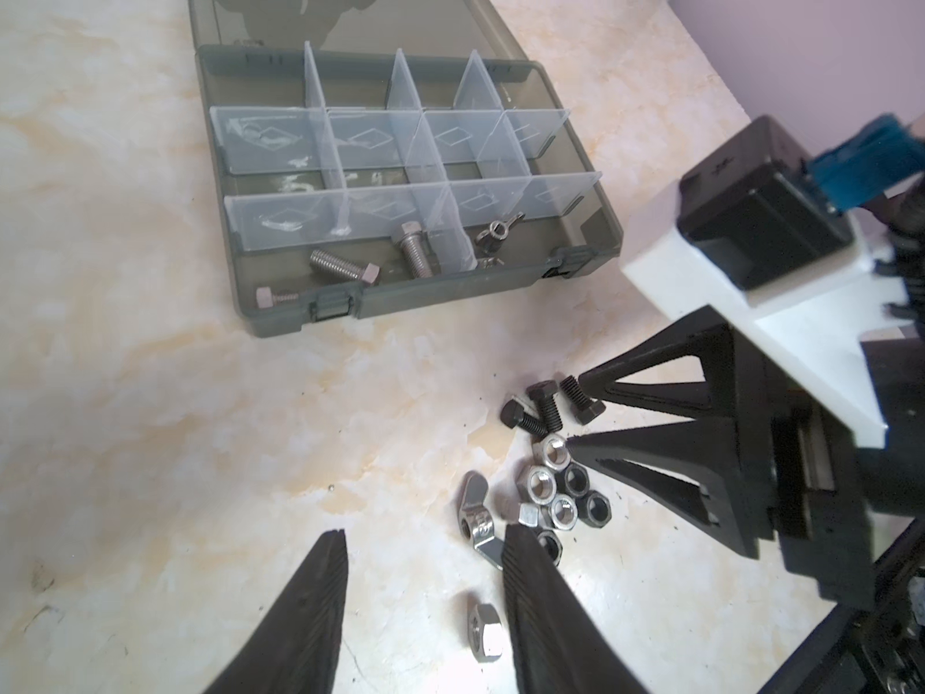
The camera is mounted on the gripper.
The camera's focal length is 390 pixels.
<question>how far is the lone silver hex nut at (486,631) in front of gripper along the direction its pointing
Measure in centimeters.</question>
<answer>6.2 cm</answer>
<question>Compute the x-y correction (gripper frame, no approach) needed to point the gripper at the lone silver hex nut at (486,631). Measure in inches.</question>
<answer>Right 1.5 in and down 5.9 in</answer>
